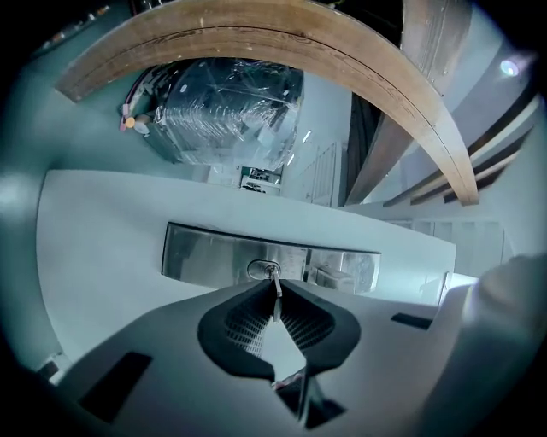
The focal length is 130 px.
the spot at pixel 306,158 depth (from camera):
334 cm.
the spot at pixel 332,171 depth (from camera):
229 cm.
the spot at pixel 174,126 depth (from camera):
57 cm.
